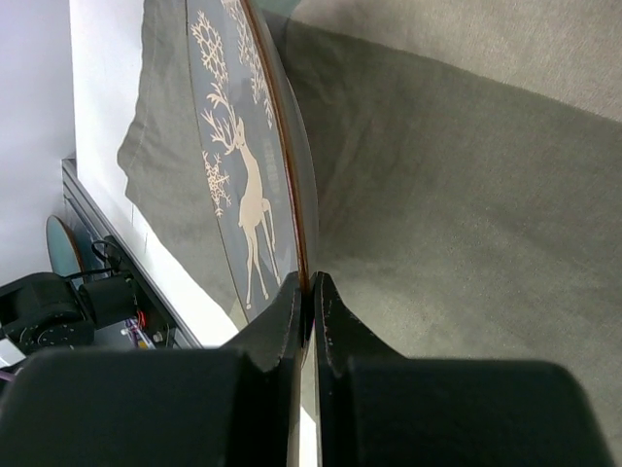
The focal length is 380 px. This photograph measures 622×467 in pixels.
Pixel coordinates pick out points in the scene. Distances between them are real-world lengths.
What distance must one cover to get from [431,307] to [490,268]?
41 mm

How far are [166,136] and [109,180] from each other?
0.649 feet

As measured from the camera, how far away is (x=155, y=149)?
1.251 feet

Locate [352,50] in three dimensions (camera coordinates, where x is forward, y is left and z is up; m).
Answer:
(0.208, -0.022, 0.104)

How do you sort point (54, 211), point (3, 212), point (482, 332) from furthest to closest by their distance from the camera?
point (54, 211) > point (3, 212) > point (482, 332)

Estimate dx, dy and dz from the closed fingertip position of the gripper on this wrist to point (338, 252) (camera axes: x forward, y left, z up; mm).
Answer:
(96, -19, 9)

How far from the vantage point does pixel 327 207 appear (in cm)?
24.4

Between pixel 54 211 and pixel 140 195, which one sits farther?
pixel 54 211

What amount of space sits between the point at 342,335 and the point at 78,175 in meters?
0.657

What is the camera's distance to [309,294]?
0.122 m

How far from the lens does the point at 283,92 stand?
115 mm

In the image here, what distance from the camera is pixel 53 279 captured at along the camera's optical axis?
0.447m

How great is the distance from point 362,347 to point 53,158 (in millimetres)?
735

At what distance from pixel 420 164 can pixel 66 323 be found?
0.428 m

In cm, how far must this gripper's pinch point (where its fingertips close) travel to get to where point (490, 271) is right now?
9.3

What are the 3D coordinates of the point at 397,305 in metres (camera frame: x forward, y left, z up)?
(0.223, -0.050, -0.039)

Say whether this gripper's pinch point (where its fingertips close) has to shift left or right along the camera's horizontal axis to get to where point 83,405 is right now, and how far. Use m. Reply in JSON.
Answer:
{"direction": "left", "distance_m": 0.018}

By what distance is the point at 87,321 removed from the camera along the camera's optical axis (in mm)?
446

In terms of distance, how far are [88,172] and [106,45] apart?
20.5 cm

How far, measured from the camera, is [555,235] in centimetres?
16.0

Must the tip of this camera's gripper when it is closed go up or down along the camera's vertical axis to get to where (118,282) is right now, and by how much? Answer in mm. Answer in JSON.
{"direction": "down", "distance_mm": 40}

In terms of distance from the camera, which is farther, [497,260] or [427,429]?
[497,260]

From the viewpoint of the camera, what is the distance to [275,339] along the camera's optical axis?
83 mm

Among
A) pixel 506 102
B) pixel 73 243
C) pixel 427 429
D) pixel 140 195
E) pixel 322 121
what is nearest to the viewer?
pixel 427 429

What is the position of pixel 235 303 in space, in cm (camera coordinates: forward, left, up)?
(34.7, 7.0, -5.9)

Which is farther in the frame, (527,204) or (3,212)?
(3,212)

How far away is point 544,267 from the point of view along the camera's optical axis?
0.543 feet
